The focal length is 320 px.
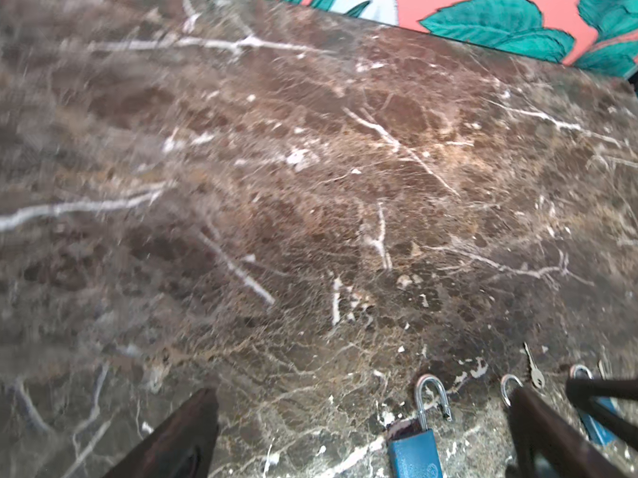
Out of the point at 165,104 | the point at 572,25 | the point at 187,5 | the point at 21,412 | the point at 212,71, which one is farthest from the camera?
the point at 572,25

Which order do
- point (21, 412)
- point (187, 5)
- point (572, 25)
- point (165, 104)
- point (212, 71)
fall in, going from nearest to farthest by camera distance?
point (21, 412) < point (165, 104) < point (212, 71) < point (187, 5) < point (572, 25)

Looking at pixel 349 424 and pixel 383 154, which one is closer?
pixel 349 424

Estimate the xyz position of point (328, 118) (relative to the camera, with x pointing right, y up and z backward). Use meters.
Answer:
(0.014, 0.131, -0.363)

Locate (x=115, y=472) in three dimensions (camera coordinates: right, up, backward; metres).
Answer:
(-0.041, -0.044, -0.073)

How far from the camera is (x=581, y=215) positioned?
0.388 meters

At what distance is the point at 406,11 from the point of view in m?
0.481

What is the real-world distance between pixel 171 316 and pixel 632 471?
430mm

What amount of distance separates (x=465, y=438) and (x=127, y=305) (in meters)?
0.283

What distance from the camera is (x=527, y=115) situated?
44.8 centimetres

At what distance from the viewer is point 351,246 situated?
1.002 ft

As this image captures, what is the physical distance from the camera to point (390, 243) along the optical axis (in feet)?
1.034

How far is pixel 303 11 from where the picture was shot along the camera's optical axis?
0.427m

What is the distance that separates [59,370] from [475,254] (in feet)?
1.174

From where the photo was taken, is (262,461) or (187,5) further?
(187,5)

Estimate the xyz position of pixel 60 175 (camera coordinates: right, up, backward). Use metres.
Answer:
(-0.204, 0.049, -0.282)

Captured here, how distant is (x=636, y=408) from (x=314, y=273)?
36.0 centimetres

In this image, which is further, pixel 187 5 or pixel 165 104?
pixel 187 5

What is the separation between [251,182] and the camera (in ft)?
1.025

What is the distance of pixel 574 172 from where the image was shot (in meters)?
0.419

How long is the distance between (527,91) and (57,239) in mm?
620

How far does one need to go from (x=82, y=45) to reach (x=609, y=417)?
0.519 m

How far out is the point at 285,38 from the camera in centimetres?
39.8
